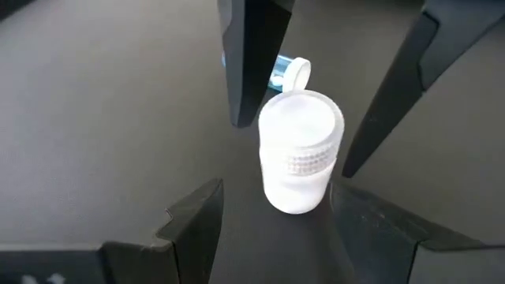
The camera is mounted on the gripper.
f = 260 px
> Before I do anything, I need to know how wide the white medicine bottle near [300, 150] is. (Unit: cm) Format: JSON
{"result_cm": 2.9}
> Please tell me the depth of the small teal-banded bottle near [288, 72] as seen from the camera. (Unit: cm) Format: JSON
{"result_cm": 16.6}
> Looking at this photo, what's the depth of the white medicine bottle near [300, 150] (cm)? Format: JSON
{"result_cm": 8.6}
